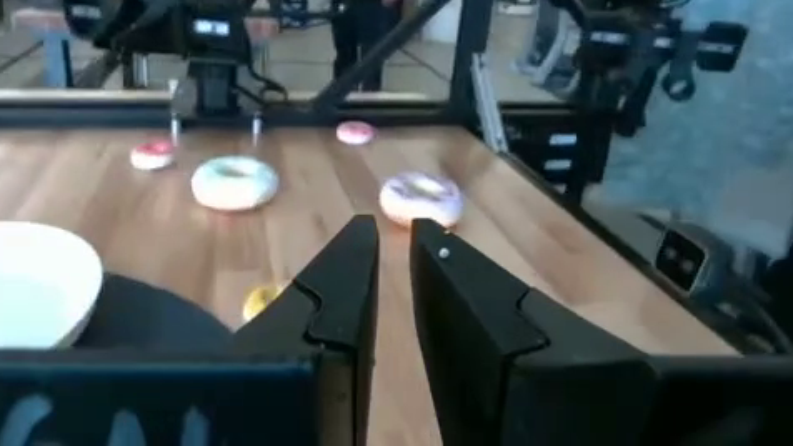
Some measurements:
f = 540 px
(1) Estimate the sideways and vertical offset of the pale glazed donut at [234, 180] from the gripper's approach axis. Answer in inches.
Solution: left 5.0 in, then down 5.8 in
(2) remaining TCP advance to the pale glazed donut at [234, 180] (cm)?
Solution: around 38.4 cm
